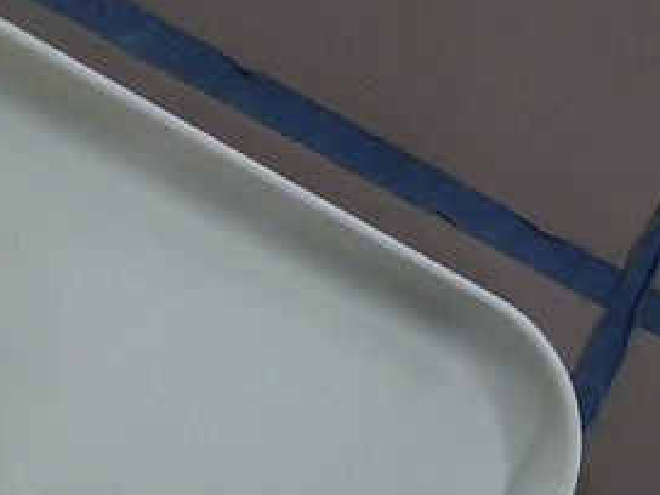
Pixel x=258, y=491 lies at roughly 9.4 in from the camera.
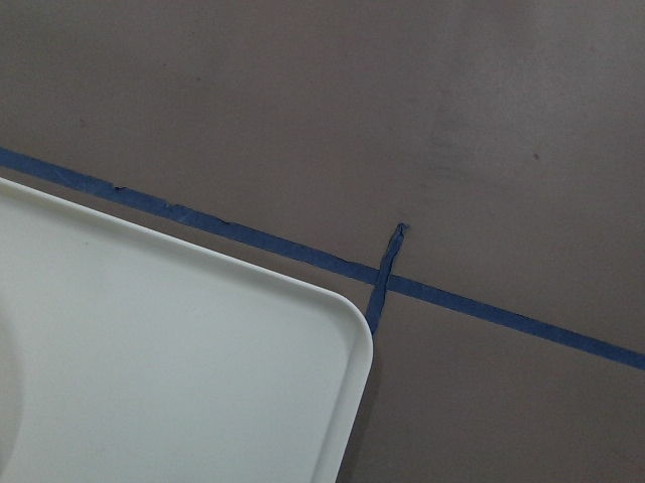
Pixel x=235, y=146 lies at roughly 11.0 in from the camera.
